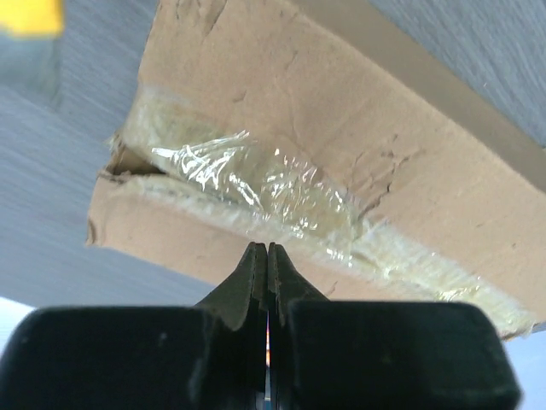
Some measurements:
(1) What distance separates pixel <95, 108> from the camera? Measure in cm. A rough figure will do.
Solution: about 25cm
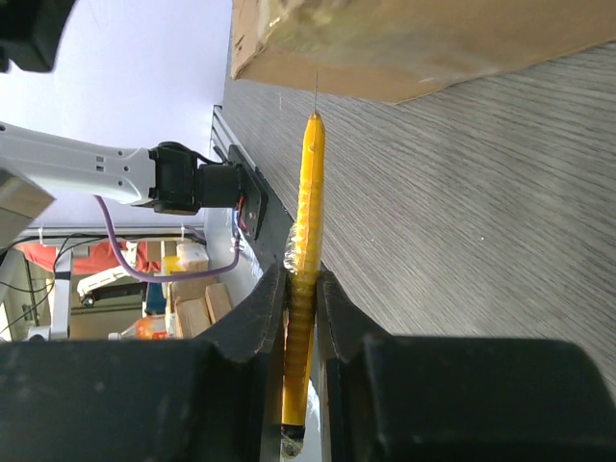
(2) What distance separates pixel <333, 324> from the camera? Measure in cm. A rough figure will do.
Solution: about 9cm
